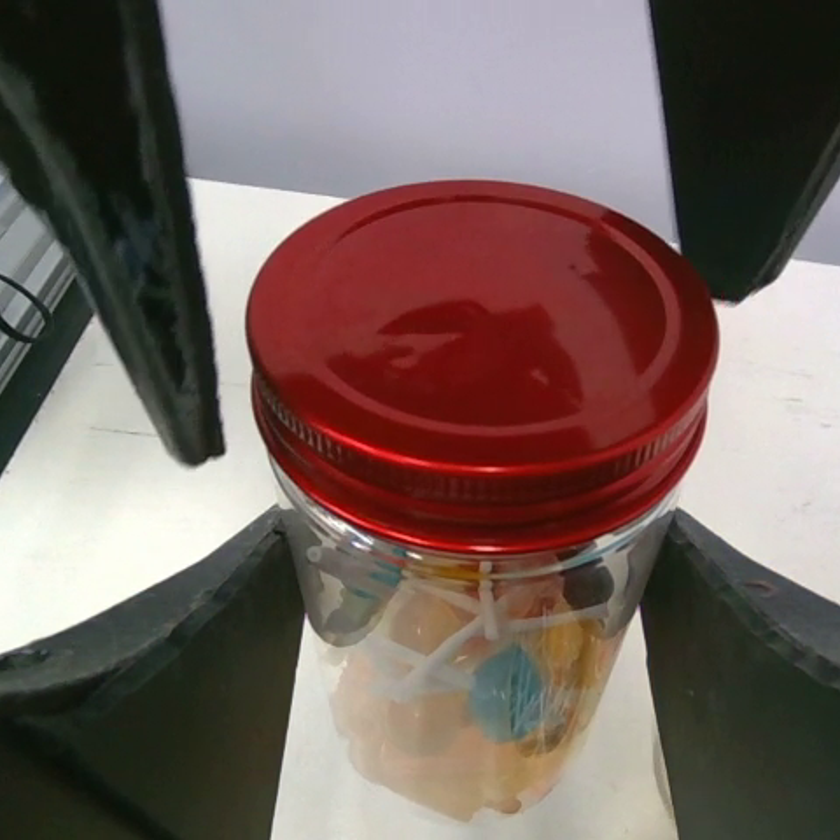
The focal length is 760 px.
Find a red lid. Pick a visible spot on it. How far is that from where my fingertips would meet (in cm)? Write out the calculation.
Where the fingertips would meet: pixel (477, 517), depth ≈ 14.9 cm
Red lid: pixel (480, 322), depth ≈ 9.7 cm
Ahead = object depth - fingertip depth = 9.7 - 14.9 = -5.2 cm
Right of the fingertips ≈ 0.1 cm
Down from the fingertips ≈ -3.1 cm
Distance = √(ahead² + right² + down²) = √((-5.2)² + 0.1² + (-3.1)²) = 6.1 cm
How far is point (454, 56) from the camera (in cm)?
53.5
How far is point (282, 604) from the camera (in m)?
0.119
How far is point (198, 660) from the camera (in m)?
0.084
